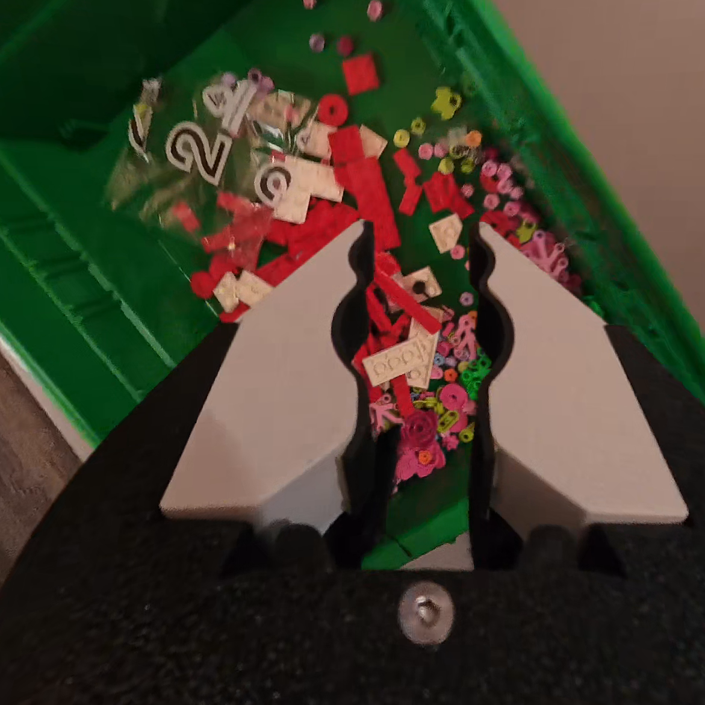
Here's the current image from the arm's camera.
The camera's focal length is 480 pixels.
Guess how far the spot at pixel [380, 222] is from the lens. Roughly 9.6 inches from the viewpoint.
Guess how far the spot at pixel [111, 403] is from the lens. Roughly 8.8 inches from the viewpoint.
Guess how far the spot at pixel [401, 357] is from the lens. Roughly 10.4 inches from the viewpoint.
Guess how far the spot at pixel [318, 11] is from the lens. Roughly 8.7 inches from the viewpoint.
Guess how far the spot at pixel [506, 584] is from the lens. Roughly 2.2 inches from the viewpoint.
